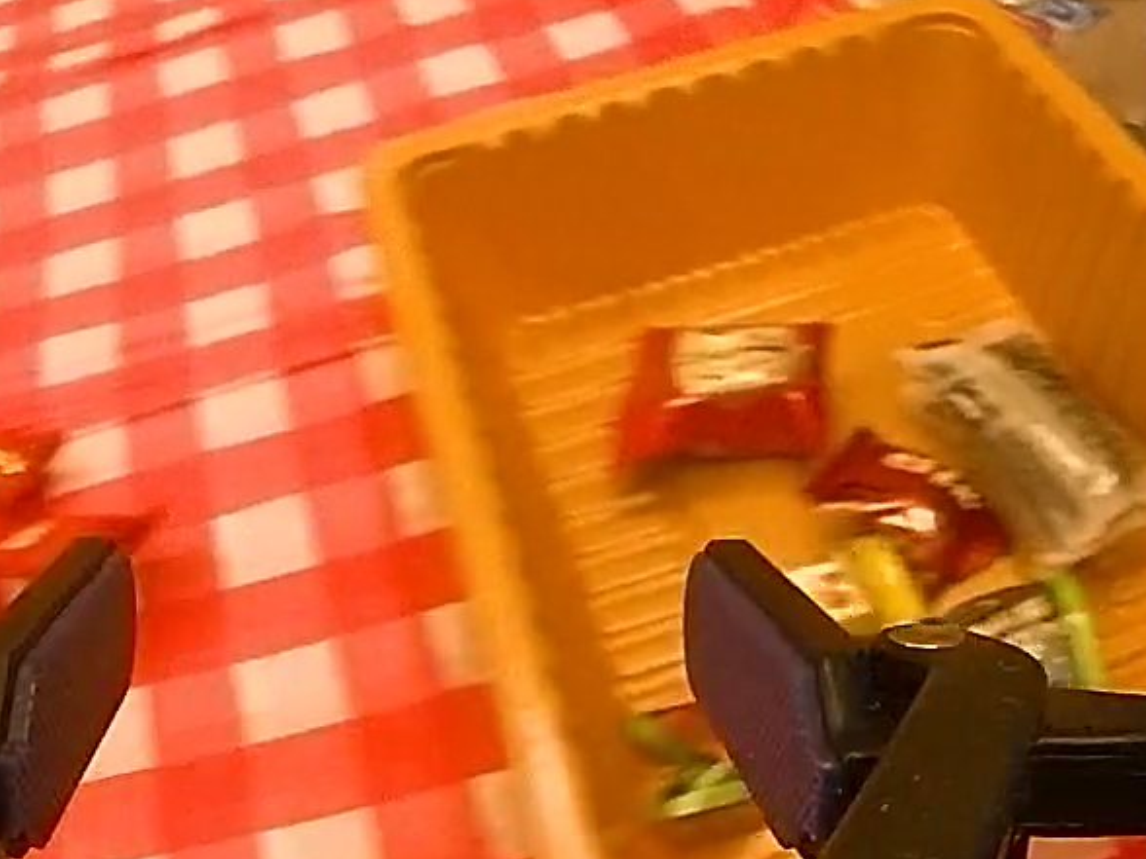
If you push the orange plastic tray at x=895, y=178 toward the centre of the photo, on which side of it are you, left or right?
right
Suppose someone pokes the orange plastic tray at x=895, y=178 so it slides left in the picture; does it go away from the centre or toward the centre of the frame?
toward the centre
